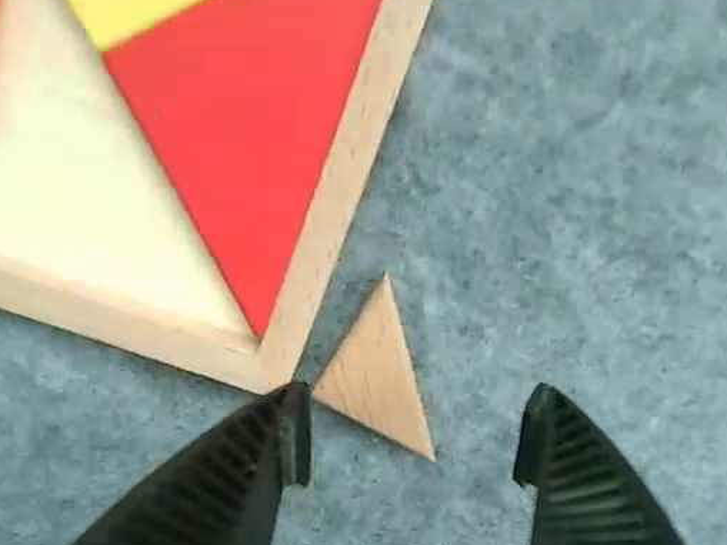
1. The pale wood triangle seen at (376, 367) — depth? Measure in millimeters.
146 mm
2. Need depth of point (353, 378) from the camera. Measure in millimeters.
146 mm
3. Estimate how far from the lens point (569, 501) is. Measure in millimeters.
91 mm
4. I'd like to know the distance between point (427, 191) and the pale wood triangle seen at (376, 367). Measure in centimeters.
4.1 cm
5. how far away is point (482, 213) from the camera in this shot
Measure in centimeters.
14.4 cm
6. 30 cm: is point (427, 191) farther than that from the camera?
No
